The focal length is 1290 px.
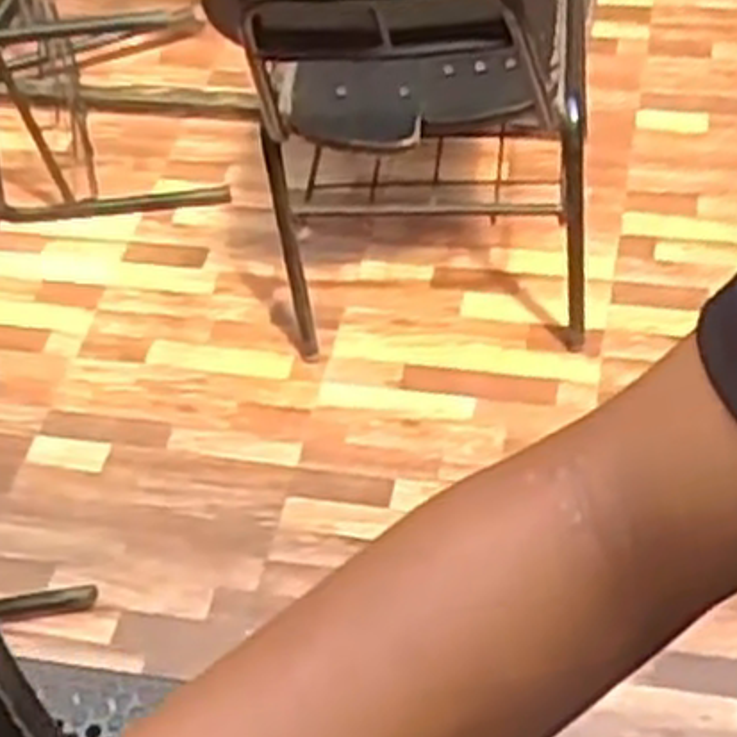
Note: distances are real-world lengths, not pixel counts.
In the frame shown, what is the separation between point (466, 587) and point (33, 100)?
6.572 ft

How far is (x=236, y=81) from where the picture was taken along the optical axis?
2339 mm

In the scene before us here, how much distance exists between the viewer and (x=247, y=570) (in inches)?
67.18

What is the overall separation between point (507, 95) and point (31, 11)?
2.490 ft

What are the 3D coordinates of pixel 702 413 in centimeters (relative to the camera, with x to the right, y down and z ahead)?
(8.9, 1.2, 34.2)

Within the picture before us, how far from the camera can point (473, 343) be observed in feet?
6.28

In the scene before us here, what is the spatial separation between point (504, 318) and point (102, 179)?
0.76 metres

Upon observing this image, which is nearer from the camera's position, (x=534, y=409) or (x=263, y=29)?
(x=263, y=29)

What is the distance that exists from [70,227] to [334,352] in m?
0.51

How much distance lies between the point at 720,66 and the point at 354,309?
2.861ft

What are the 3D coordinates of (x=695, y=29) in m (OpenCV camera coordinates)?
(0.625, -0.649, 2.428)

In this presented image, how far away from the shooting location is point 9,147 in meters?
2.27

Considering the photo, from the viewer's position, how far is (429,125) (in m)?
1.75

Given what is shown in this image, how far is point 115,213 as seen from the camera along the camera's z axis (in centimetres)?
214.9

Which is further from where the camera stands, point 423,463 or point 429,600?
point 423,463

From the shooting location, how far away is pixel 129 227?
6.944 ft

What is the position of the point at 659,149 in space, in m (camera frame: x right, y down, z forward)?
(0.494, -0.373, 2.168)

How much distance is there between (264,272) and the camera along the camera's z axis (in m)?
2.04

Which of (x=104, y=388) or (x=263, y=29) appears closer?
(x=263, y=29)

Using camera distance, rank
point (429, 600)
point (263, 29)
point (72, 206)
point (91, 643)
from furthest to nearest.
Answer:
point (72, 206) → point (91, 643) → point (263, 29) → point (429, 600)

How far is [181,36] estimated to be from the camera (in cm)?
238.3

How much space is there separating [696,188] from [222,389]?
2.799ft

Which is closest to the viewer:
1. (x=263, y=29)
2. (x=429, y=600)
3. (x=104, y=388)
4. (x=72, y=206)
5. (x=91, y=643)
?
(x=429, y=600)
